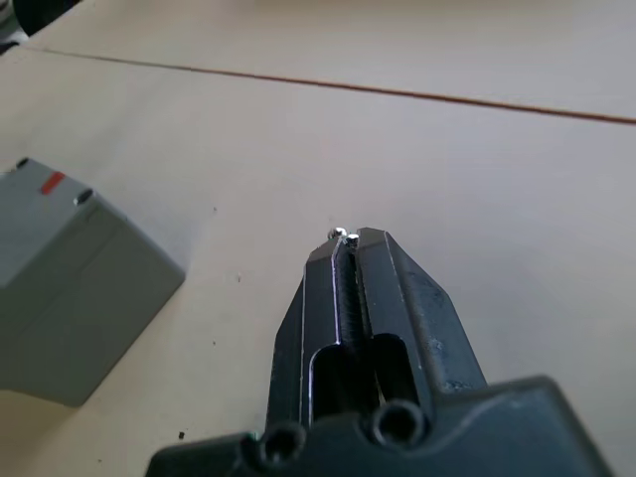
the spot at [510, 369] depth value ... 10 cm.
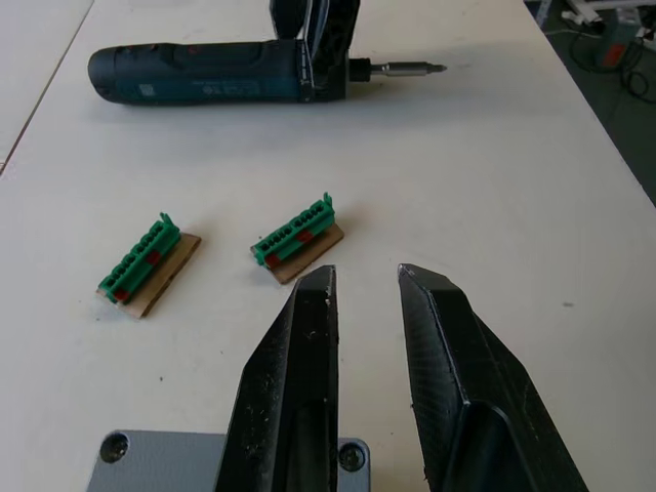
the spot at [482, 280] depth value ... 20 cm.
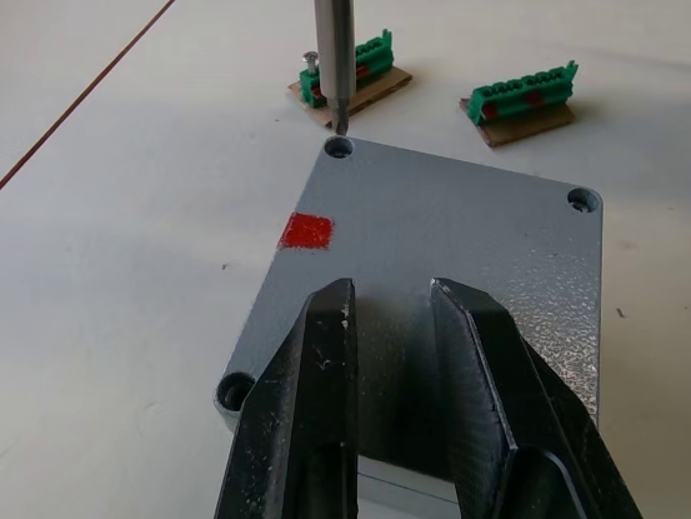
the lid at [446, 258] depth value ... 11 cm.
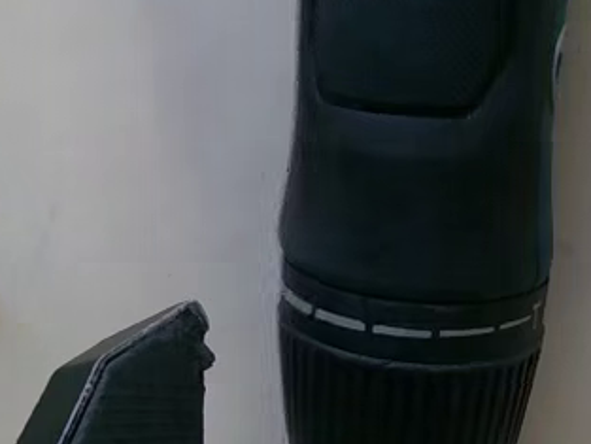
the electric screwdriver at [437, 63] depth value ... 9 cm.
